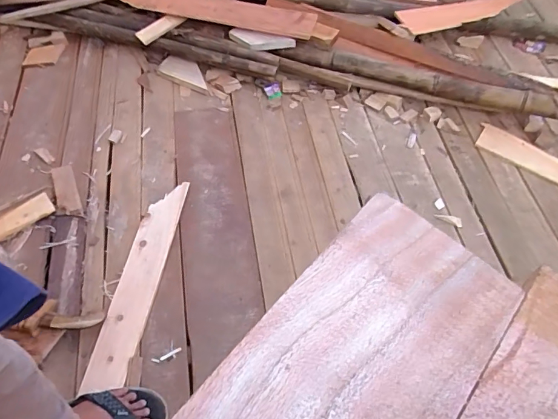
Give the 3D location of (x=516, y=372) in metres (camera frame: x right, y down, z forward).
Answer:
(0.141, 0.097, 0.260)

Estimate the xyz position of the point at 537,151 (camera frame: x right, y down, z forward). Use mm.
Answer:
(826, -186, 1401)

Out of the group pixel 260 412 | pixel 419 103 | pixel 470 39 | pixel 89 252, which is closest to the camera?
pixel 260 412

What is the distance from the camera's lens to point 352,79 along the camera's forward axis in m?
1.478

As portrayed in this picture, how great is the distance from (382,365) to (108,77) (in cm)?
157.5

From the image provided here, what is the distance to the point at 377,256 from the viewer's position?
0.301m

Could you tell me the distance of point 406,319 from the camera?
0.275m

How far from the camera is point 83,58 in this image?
158.9cm

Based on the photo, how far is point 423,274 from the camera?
0.294 metres

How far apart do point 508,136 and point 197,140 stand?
102.0 centimetres

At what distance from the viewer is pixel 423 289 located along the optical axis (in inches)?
11.30

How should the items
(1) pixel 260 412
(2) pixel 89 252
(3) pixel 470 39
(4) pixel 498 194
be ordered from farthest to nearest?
(3) pixel 470 39 > (4) pixel 498 194 > (2) pixel 89 252 > (1) pixel 260 412

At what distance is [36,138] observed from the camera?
4.605 ft

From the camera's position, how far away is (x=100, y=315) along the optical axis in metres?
1.001

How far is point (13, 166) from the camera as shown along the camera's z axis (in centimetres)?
129.2

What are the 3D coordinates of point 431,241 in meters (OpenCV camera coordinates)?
(0.108, 0.023, 0.308)

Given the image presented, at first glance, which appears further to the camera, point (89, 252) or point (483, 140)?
point (483, 140)

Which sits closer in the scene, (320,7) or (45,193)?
(45,193)

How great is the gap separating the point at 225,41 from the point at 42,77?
0.670 meters

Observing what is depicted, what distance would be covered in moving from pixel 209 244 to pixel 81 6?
44.65 inches

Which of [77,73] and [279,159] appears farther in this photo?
[77,73]

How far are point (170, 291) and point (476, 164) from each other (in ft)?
3.293

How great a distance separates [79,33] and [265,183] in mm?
1013
